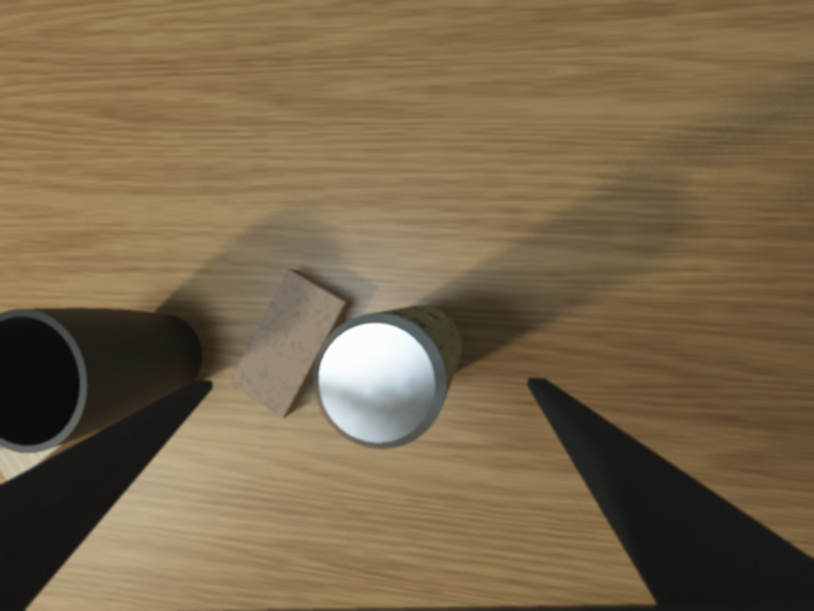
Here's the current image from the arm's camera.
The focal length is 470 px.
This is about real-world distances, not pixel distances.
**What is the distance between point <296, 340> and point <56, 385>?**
approx. 14.6 centimetres

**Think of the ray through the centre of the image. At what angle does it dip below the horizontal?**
approx. 81 degrees

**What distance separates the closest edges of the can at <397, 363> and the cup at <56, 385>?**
approx. 12.4 centimetres

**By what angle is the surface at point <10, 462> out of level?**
approx. 0 degrees

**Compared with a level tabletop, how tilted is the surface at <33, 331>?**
approx. 89 degrees

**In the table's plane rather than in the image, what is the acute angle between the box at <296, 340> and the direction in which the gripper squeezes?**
approx. 61 degrees

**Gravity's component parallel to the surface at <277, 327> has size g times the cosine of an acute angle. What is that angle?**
approx. 90 degrees

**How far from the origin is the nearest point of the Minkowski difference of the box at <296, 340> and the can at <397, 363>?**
approx. 2.8 centimetres

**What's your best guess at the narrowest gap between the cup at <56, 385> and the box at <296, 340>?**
approx. 3.0 centimetres

